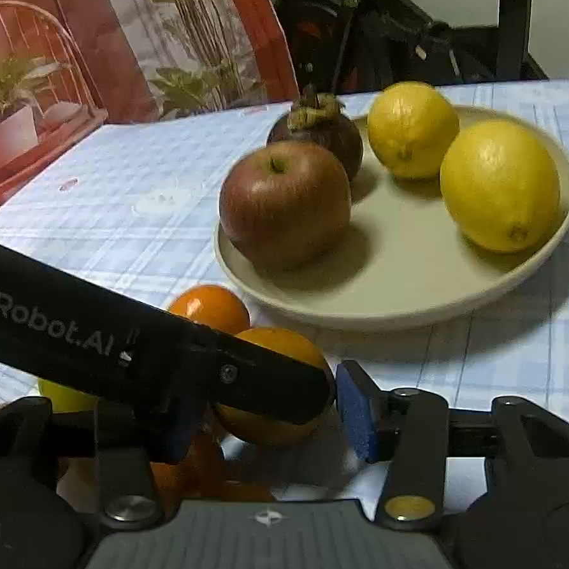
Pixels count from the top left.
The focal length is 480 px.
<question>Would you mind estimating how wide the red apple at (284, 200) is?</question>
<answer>6.4 centimeters</answer>
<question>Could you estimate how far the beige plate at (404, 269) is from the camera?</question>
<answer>21.5 centimeters</answer>
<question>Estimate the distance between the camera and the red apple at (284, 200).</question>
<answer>21.0 centimeters</answer>
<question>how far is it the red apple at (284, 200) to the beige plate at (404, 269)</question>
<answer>6.4 centimeters</answer>
